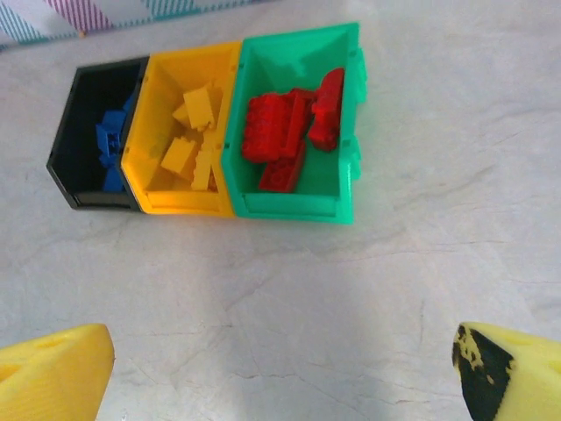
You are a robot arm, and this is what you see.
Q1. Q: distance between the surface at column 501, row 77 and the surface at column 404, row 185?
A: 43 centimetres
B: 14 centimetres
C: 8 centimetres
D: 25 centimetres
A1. B: 14 centimetres

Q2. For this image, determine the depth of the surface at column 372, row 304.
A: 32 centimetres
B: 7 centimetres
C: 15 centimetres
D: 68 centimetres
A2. A: 32 centimetres

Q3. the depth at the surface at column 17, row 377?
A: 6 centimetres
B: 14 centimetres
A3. A: 6 centimetres

